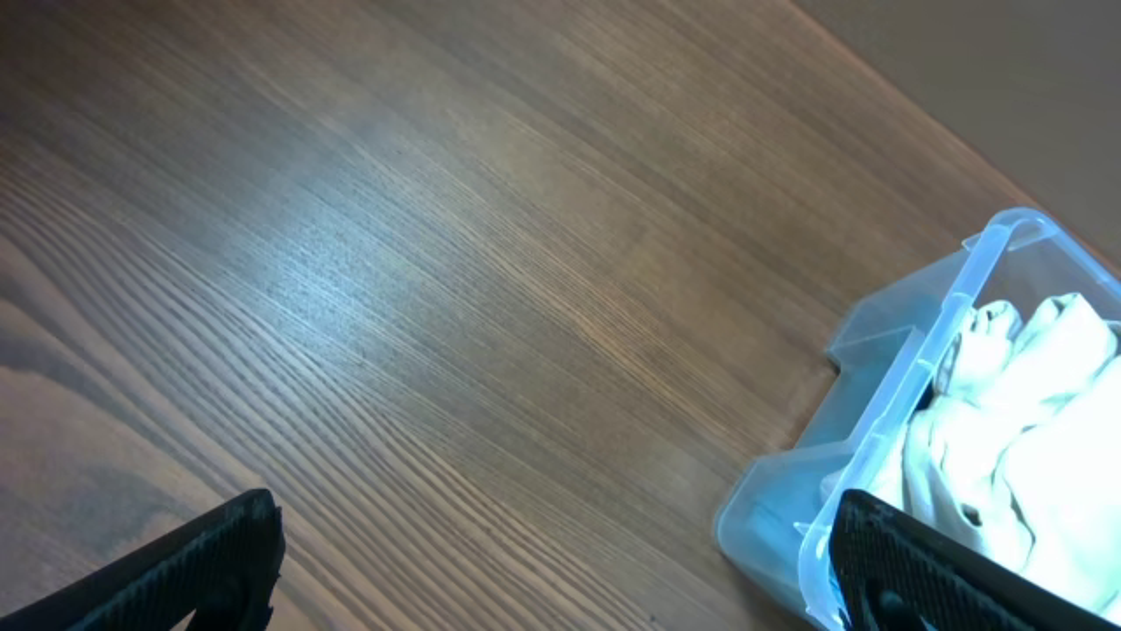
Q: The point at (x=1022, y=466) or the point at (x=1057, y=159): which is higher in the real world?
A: the point at (x=1022, y=466)
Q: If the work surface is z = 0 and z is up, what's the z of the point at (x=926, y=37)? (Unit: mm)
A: roughly 49 mm
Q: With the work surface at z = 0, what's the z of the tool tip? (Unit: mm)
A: roughly 284 mm
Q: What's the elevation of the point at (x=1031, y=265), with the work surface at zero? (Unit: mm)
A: roughly 121 mm
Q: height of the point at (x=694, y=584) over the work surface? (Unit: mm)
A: roughly 0 mm
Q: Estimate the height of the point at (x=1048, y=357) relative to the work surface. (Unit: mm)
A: roughly 140 mm
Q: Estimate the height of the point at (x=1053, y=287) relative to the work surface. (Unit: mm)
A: roughly 119 mm
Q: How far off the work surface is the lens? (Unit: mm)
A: roughly 382 mm
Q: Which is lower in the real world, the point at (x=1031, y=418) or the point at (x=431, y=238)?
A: the point at (x=431, y=238)
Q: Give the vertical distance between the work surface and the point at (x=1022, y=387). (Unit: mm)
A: roughly 132 mm
